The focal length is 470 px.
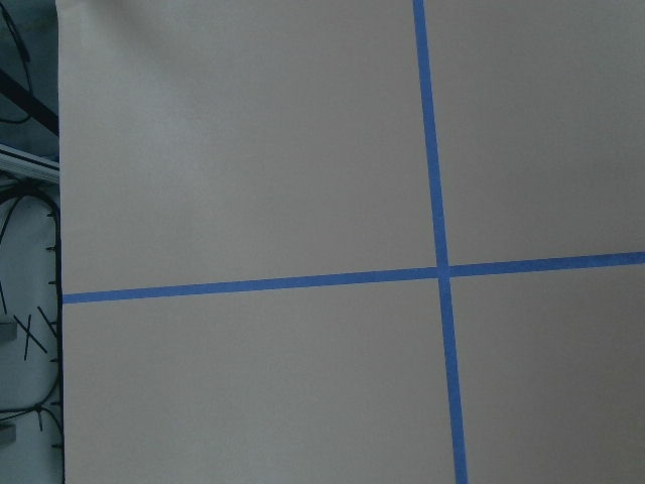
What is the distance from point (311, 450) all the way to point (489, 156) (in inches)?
11.95

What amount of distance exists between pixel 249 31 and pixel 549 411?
1.452 feet

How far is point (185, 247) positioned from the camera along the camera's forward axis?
1.523 ft

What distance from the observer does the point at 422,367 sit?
406mm

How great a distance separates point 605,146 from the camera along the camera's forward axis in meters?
0.387

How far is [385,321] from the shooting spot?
41.6 cm

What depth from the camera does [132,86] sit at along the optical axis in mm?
493

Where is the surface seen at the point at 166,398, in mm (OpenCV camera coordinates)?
(-152, 150, 456)

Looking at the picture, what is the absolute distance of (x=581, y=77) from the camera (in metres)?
0.396

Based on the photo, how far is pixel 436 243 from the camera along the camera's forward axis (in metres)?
0.411

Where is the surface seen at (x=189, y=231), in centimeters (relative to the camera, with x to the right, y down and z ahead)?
(-13.2, -1.3, 46.4)

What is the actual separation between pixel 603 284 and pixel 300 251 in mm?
256

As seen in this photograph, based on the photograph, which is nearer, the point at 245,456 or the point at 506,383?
the point at 506,383

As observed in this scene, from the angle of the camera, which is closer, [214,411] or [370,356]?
[370,356]

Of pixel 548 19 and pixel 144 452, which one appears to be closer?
pixel 548 19

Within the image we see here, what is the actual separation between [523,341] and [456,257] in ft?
0.288

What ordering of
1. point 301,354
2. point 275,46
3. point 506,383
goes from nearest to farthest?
1. point 506,383
2. point 301,354
3. point 275,46

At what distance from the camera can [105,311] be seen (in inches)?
18.84

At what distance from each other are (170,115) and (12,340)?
1.262 meters

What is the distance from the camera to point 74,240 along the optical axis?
1.619 ft

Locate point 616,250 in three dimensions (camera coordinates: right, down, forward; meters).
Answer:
(0.238, 0.005, 0.380)

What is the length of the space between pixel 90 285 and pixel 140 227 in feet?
0.269

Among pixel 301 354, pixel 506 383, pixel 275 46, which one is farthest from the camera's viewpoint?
pixel 275 46
